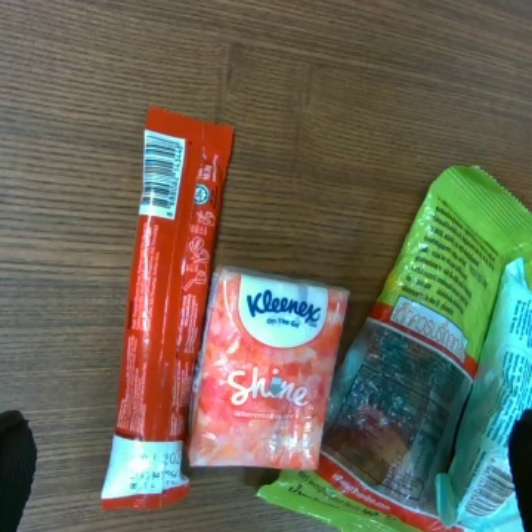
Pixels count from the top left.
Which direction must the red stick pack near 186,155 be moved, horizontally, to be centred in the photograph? Right.
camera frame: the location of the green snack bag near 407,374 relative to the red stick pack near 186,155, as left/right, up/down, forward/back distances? Right 9.1 cm, down 9.0 cm and forward 2.0 cm.
